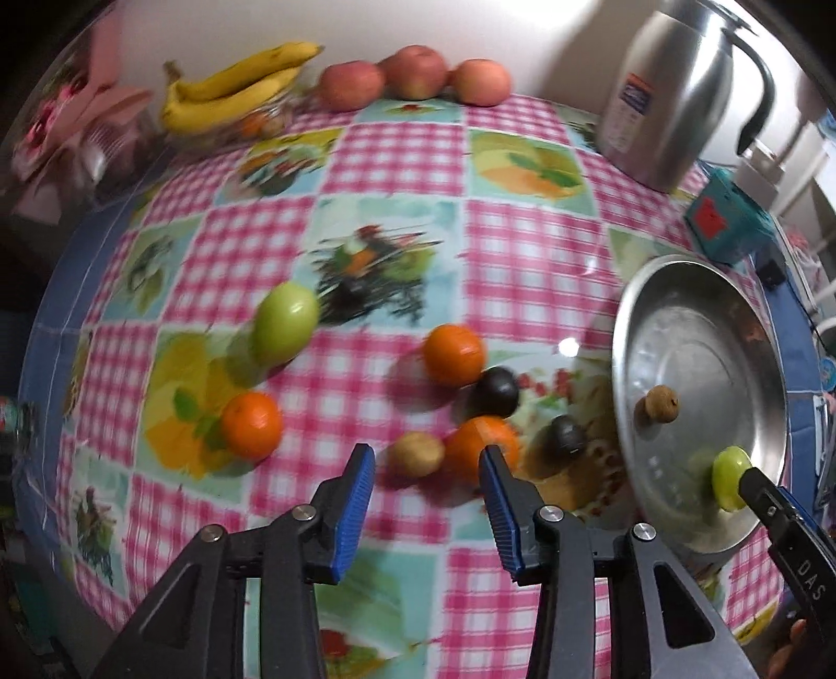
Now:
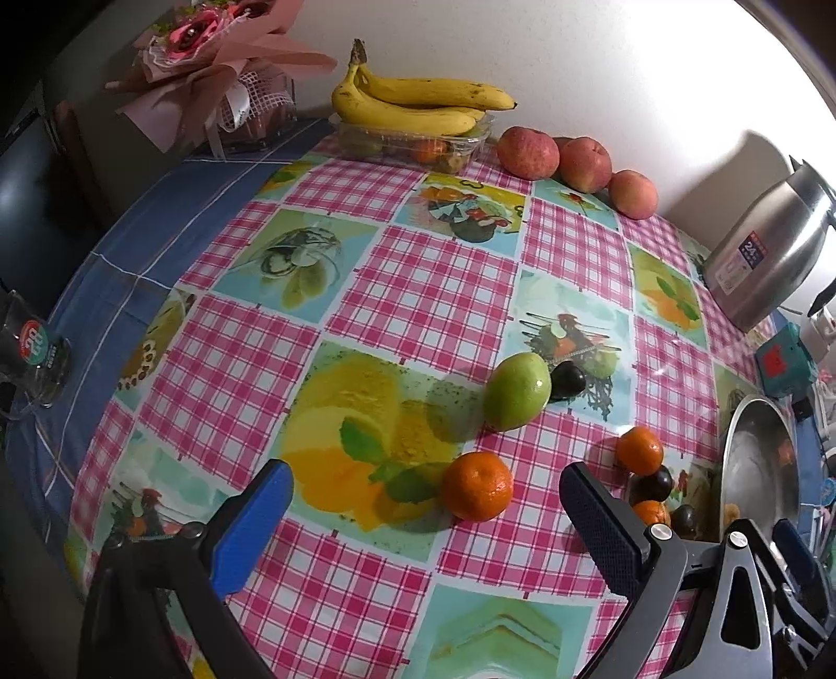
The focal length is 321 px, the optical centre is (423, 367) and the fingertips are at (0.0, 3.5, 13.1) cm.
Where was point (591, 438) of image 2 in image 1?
[395, 352]
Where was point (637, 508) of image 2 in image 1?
[458, 428]
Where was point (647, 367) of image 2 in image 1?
[483, 252]
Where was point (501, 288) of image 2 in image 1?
[296, 226]
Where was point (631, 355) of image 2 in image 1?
[458, 244]
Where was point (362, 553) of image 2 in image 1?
[198, 501]
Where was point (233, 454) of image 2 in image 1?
[122, 441]
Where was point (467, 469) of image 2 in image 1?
[228, 410]
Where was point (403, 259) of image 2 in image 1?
[217, 237]
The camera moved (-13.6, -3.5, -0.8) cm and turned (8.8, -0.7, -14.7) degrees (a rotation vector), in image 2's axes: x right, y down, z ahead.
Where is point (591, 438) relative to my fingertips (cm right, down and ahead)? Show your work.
Match in image 1: (395, 352)
Lens distortion: too large to triangulate
Estimated depth ≈ 20.4 cm
Right of the camera ≈ 12.0 cm
Down from the camera ≈ 5.1 cm
Offset = (right, down, depth) - fingertips = (12.0, 5.1, 20.4) - (0.0, 3.5, 13.1) = (12.0, 1.6, 7.3) cm
Is that point where the fingertips would close? no
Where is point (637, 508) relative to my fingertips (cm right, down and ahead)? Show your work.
Match in image 1: (458, 428)
Lens distortion: too large to triangulate
Estimated depth ≈ 16.7 cm
Right of the camera ≈ 14.5 cm
Down from the camera ≈ 9.6 cm
Offset = (right, down, depth) - fingertips = (14.5, 9.6, 16.7) - (0.0, 3.5, 13.1) = (14.5, 6.1, 3.6) cm
Is that point where the fingertips would close? no
